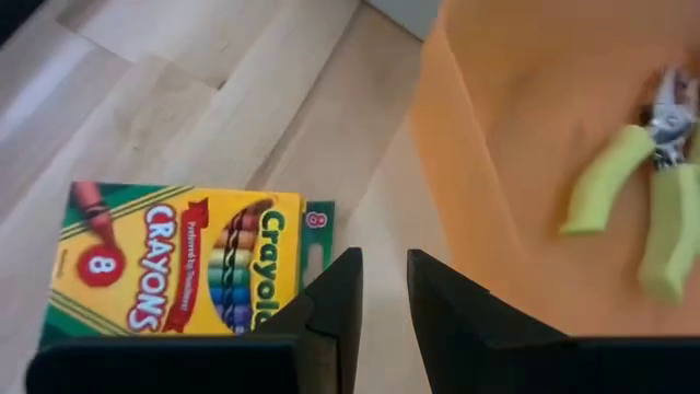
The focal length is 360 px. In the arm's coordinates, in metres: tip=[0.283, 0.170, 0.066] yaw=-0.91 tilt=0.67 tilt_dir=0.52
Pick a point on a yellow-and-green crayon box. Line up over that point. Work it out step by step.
Yellow-and-green crayon box: at (175, 263)
Spot straight below the gripper: (361, 280)
Offset right in the image ~ -0.079 m
Offset up in the image ~ 0.006 m
Image right, in the arm's axes = (cos(yaw), sin(yaw)) = (cos(-0.91), sin(-0.91)) = (0.614, -0.790)
Image up, in the arm's axes = (-sin(yaw), cos(yaw)) = (0.790, 0.614)
Move = offset right * image right + offset up * image up = -0.079 * (0.614, -0.790) + 0.006 * (0.790, 0.614) = (-0.044, 0.066) m
Target = tip + move = (0.283, 0.170) + (-0.044, 0.066) = (0.239, 0.236) m
Length of the move = sqrt((-0.044)**2 + 0.066**2) = 0.079 m
Lined up before moving (within 0.02 m)? 0.079 >= 0.02, so no
